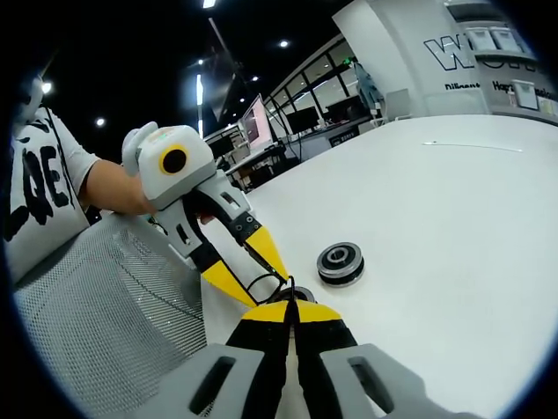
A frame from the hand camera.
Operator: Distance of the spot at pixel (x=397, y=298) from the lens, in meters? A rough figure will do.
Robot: 0.1 m
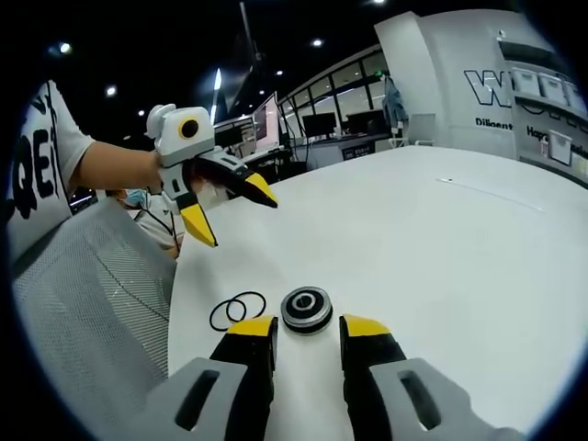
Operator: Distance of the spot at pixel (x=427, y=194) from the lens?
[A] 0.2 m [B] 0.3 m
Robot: B
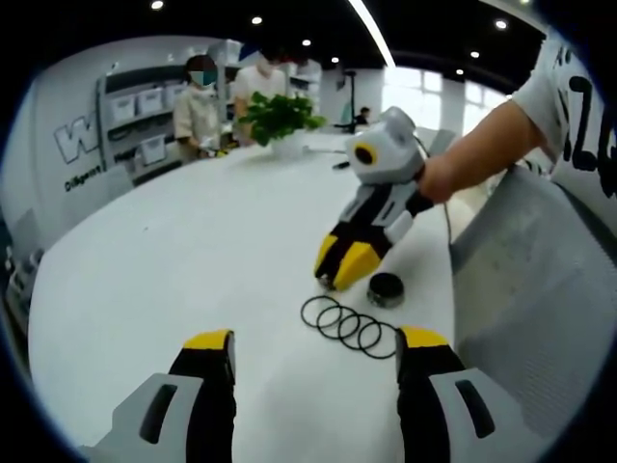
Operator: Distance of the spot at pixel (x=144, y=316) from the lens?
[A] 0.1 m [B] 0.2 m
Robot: B
